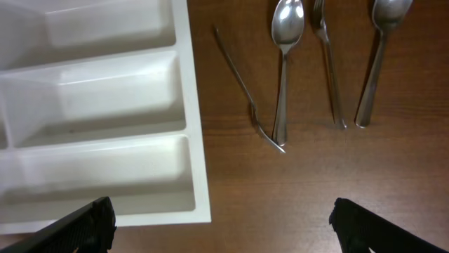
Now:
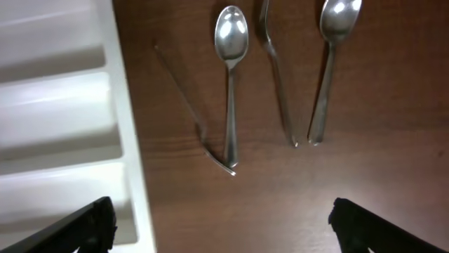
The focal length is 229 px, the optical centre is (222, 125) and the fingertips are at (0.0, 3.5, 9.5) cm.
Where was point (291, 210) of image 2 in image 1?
[334, 192]
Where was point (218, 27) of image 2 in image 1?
[277, 12]
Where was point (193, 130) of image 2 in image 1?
[246, 110]
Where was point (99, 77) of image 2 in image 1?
[168, 55]
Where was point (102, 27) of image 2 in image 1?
[174, 11]
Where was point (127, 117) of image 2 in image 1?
[192, 94]
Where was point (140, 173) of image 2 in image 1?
[202, 145]
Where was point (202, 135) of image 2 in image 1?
[254, 115]
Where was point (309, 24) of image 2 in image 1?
[360, 13]
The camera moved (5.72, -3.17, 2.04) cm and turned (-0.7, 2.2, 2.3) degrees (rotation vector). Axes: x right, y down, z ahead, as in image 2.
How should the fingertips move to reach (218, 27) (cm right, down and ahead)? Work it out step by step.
Match in image 1: (277, 12)
Lens distortion: small
Corrected for the turn = (277, 12) rotated by (0.7, -2.2, -2.3) degrees = (263, 7)
Disparity in x = 263 - 218 = 45 px
Pixels from centre = 263 - 222 = 41 px
Depth = (focal length * move right - pixels from centre * move ahead) / disparity = (229 * 5.72 - 41 * 2.04) / 45 = (1309.88 - 83.64) / 45 = 1226.24 / 45 = 27.2 cm
Right of the camera = (x - centre x) * depth / focal length = (218 - 222) * 27.2 / 229 = -0.5 cm
Down from the camera = (y - centre y) * depth / focal length = (27 - 125) * 27.2 / 229 = -11.6 cm
From the fingertips = (right, down, depth) - fingertips = (-0.5, -11.6, 27.2) - (0.0, 3.5, 9.5) = (-0.5, -15.1, 17.7) cm
Is that point where the fingertips would close? no
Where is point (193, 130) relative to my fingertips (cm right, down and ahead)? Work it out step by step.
Match in image 1: (246, 110)
Lens distortion: small
Corrected for the turn = (246, 110) rotated by (0.7, -2.2, -2.3) degrees = (236, 106)
Disparity in x = 236 - 193 = 43 px
Pixels from centre = 236 - 222 = 14 px
Depth = (focal length * move right - pixels from centre * move ahead) / disparity = (229 * 5.72 - 14 * 2.04) / 43 = (1309.88 - 28.56) / 43 = 1281.32 / 43 = 29.8 cm
Right of the camera = (x - centre x) * depth / focal length = (193 - 222) * 29.8 / 229 = -3.8 cm
Down from the camera = (y - centre y) * depth / focal length = (130 - 125) * 29.8 / 229 = 0.7 cm
From the fingertips = (right, down, depth) - fingertips = (-3.8, 0.7, 29.8) - (0.0, 3.5, 9.5) = (-3.8, -2.8, 20.3) cm
Is that point where the fingertips would close? no
